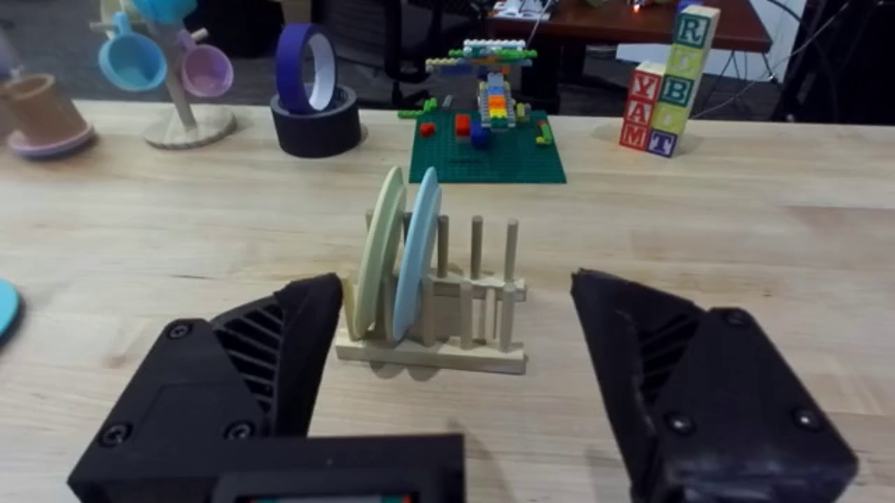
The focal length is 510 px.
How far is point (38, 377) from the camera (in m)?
0.338
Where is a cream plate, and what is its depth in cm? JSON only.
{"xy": [379, 252], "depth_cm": 29.1}
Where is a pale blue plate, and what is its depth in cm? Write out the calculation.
Pixel: (416, 254)
Edge pixels: (401, 341), (433, 169)
Size in pixels = √((433 − 401)² + (341 − 169)²) = 175 px
Actual size ≈ 10.7 cm
Depth = focal length × actual size / size in pixels = 510 × 10.7 / 175 = 31.2 cm
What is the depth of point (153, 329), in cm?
37.0
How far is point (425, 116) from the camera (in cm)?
62.0
